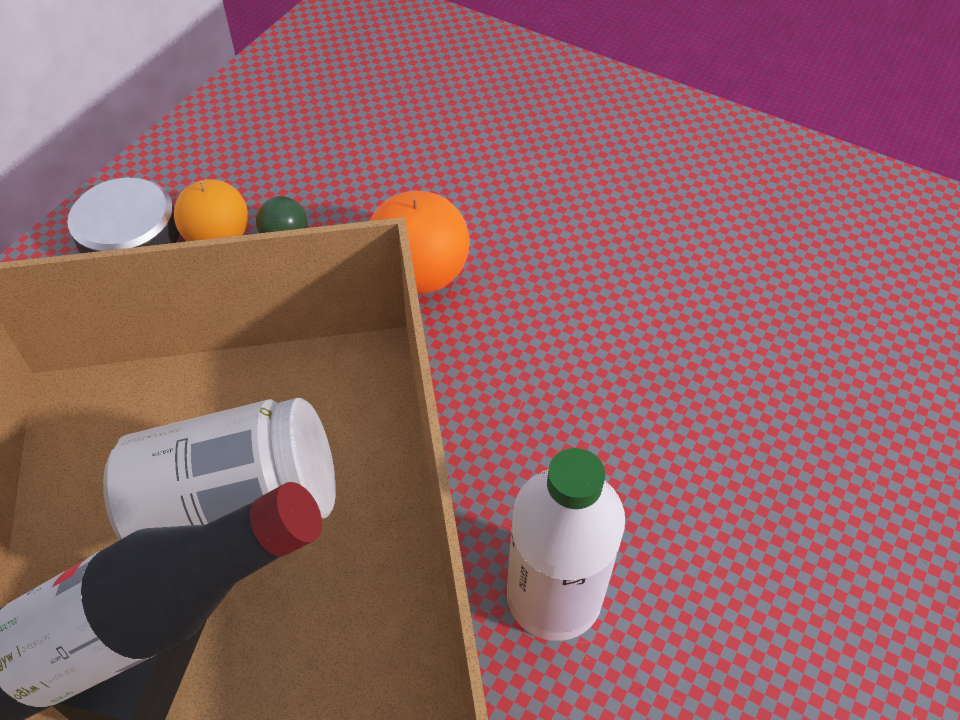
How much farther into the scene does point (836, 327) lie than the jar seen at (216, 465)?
~0.234 meters
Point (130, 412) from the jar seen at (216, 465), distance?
~0.210 meters
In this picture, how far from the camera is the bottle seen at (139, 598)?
~0.450 meters
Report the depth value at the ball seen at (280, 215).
~0.785 meters
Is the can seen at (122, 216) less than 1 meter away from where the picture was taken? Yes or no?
yes
